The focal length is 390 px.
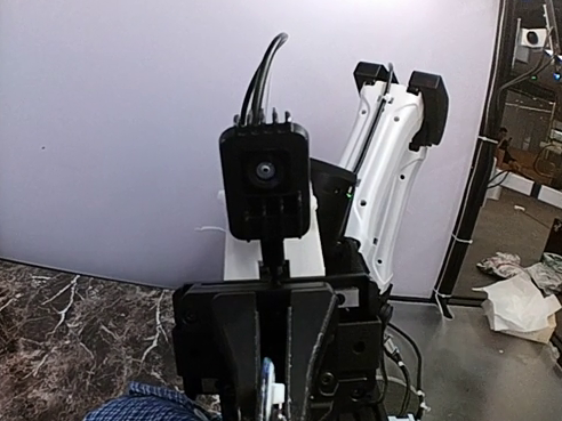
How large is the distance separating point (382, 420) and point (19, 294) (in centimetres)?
62.2

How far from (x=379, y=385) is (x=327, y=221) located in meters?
0.38

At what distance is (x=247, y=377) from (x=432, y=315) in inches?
27.87

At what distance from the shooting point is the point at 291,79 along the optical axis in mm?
648

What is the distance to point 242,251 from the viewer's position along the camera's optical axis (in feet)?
0.66

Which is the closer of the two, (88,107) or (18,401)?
(18,401)

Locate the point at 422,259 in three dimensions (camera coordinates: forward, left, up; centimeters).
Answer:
(76.4, -29.0, -9.7)

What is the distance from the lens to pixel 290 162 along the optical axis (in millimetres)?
164

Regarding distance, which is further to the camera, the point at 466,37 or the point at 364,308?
the point at 466,37

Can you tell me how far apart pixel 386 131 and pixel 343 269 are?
0.15 metres

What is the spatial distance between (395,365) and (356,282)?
0.45 metres

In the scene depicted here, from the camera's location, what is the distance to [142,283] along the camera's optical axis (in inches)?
30.10

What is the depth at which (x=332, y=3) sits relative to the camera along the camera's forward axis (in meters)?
0.61

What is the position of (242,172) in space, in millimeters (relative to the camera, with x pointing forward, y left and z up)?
(164, 16, 16)

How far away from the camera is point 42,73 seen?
0.62 metres

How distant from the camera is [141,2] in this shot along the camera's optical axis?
590 mm

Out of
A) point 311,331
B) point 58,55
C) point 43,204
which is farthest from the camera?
point 43,204

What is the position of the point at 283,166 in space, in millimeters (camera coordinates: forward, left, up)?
(165, -1, 19)

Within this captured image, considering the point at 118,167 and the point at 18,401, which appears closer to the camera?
the point at 18,401

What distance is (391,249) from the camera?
474 millimetres

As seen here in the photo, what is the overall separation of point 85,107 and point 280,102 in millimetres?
359

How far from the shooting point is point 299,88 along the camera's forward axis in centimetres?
65.4

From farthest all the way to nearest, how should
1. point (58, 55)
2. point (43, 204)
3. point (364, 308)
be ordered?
point (43, 204), point (58, 55), point (364, 308)
